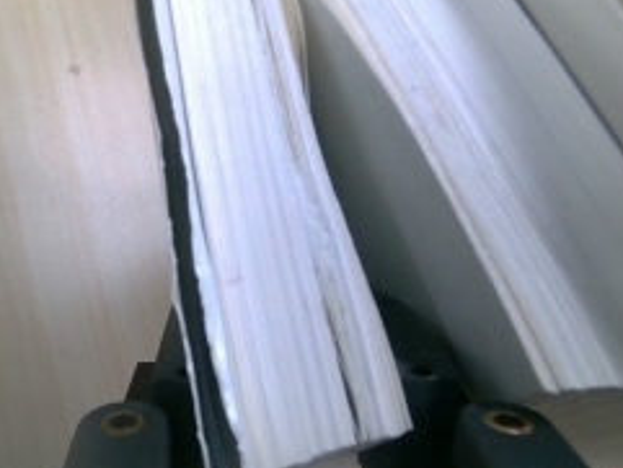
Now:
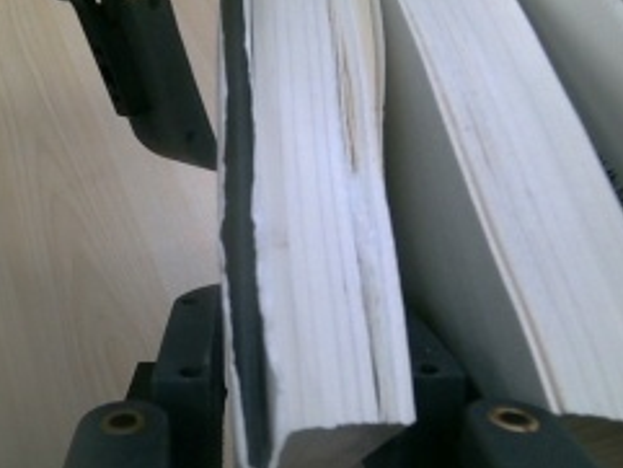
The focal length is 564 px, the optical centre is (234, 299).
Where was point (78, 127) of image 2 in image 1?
out of view
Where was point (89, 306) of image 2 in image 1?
out of view
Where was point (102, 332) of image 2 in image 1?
out of view
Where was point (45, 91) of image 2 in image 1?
out of view
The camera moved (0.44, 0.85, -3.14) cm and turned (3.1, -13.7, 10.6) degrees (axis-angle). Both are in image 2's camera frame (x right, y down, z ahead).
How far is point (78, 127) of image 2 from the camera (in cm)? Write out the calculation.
Same point in image 1: out of view, so can't triangulate
Depth by eye ≈ 33.8 cm
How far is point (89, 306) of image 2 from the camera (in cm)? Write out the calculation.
Same point in image 1: out of view, so can't triangulate
Depth by eye ≈ 28.9 cm
